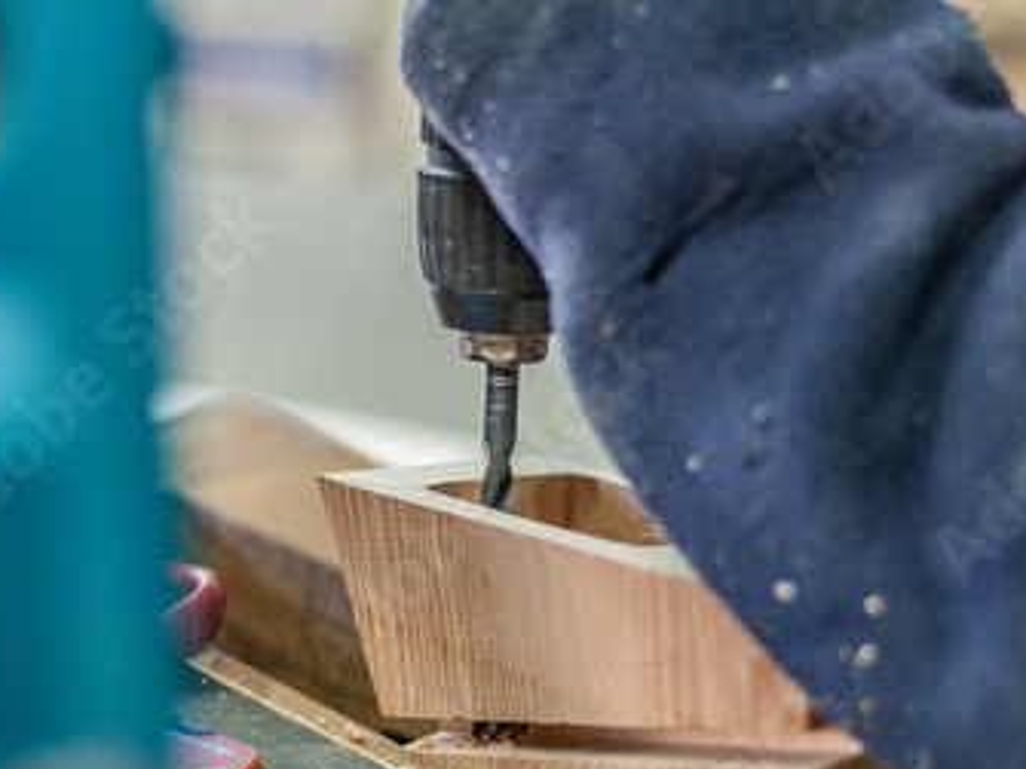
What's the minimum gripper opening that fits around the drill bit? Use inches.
About 0.4 inches across.
